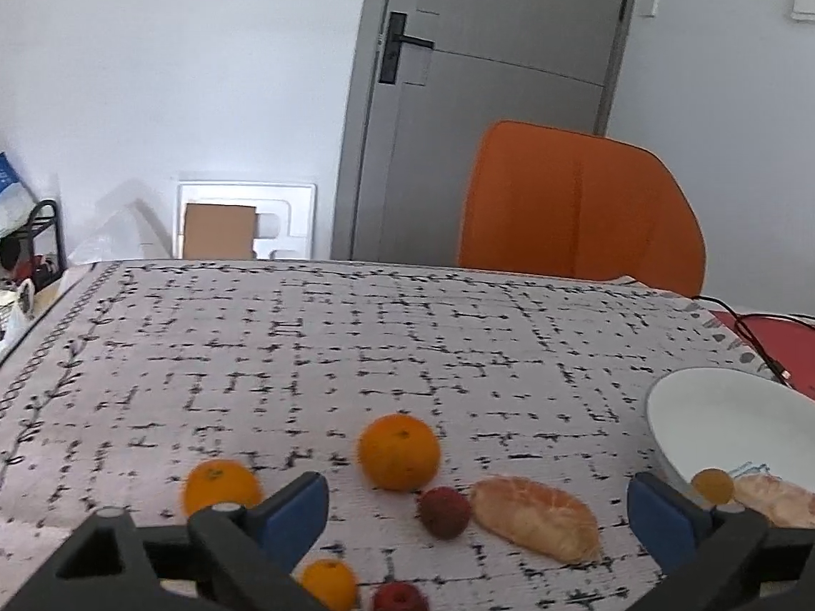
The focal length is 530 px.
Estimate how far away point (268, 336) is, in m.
0.376
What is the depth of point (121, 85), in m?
1.227
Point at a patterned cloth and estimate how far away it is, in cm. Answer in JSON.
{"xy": [162, 367], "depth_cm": 31.4}
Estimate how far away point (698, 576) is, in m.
0.072
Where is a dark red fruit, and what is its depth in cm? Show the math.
Location: (443, 512)
Endpoints: (424, 491), (463, 530)
Size in pixels = √((463 − 424)² + (530 − 491)²) = 55 px
Actual size ≈ 2.6 cm
Distance = focal length × actual size / size in pixels = 530 × 2.6 / 55 = 25.1 cm
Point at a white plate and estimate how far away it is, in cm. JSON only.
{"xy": [726, 419], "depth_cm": 36.6}
